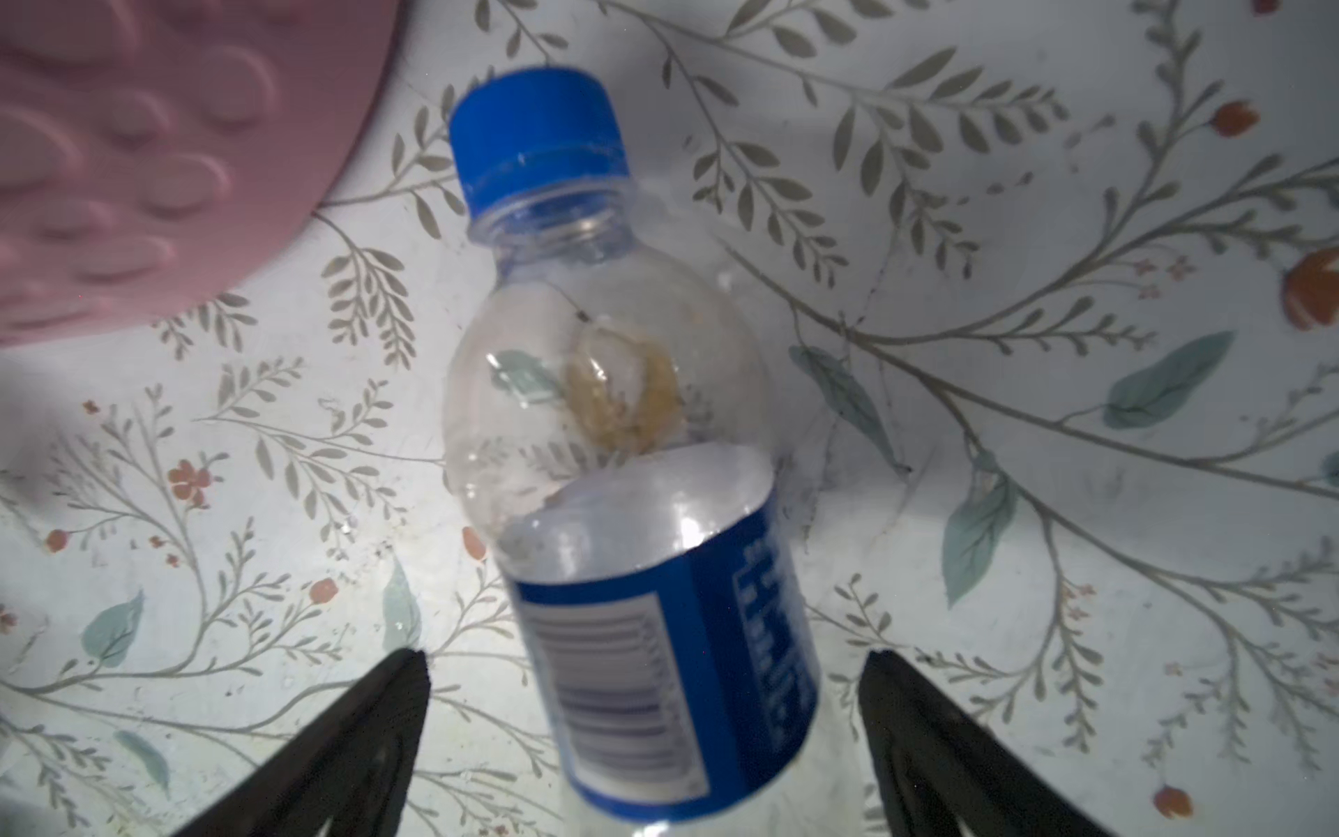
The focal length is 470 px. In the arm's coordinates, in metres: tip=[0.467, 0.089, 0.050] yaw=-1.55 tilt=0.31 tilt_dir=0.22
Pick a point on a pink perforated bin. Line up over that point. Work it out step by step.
Pink perforated bin: pixel (146, 146)
Spot straight below the gripper: (639, 677)
Error right in the image ~ -0.073 m
Error up in the image ~ 0.091 m
Image right, in the arm's axes = (cos(yaw), sin(yaw)) = (cos(-1.55), sin(-1.55)) = (0.021, -1.000)
Image up, in the arm's axes = (-sin(yaw), cos(yaw)) = (1.000, 0.021)
Move = error right * image right + error up * image up = -0.073 * (0.021, -1.000) + 0.091 * (1.000, 0.021) = (0.089, 0.075) m
New position = tip + move = (0.467, 0.089) + (0.089, 0.075) = (0.556, 0.164) m
Distance to move = sqrt(0.089**2 + 0.075**2) = 0.116 m
Already lined up (within 0.02 m)? 0.116 >= 0.02, so no
